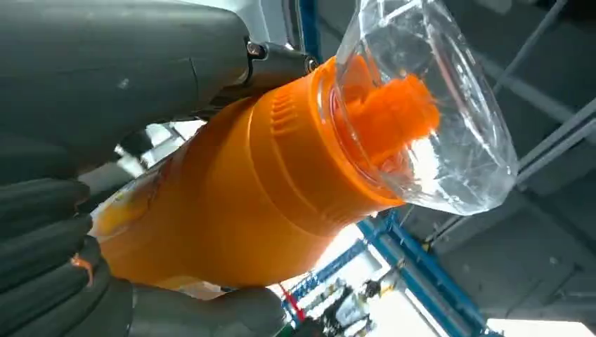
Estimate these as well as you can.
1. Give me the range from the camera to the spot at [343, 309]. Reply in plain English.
The depth of the spot at [343, 309] is 3.142 metres.
